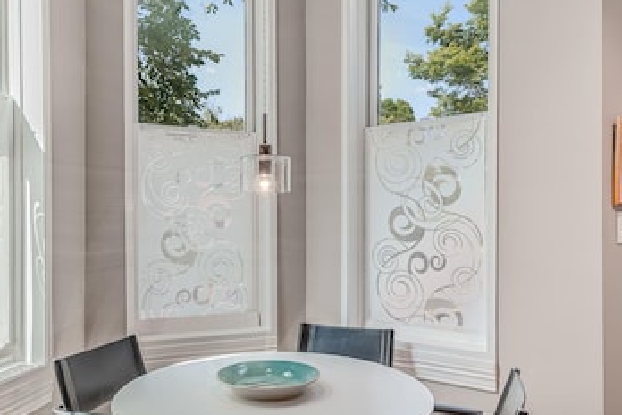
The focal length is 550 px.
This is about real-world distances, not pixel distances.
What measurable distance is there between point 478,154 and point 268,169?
1.08 m

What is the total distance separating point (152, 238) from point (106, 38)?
98 centimetres

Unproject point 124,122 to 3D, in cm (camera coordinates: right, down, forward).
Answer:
(-90, -40, 261)

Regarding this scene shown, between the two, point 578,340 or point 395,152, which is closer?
point 578,340

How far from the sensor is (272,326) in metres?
2.92

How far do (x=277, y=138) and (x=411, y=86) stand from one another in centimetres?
75

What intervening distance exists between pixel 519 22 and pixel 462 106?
0.45m

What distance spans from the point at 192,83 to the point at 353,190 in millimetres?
1014

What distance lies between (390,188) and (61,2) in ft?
5.73

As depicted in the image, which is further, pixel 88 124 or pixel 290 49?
pixel 290 49

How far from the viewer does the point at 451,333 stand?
2613 millimetres

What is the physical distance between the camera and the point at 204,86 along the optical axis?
9.55 ft

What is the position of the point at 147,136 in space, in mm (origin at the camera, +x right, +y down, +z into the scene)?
(-810, -347, 2695)

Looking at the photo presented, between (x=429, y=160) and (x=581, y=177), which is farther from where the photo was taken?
(x=429, y=160)

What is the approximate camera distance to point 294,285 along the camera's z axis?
9.84ft

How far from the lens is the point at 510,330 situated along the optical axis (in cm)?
237

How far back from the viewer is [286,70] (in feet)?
9.84

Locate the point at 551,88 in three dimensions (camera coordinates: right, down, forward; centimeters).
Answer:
(97, -48, 227)

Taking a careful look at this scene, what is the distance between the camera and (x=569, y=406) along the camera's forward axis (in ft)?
7.23

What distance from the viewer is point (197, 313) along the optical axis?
2793 millimetres

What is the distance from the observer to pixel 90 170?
8.35ft
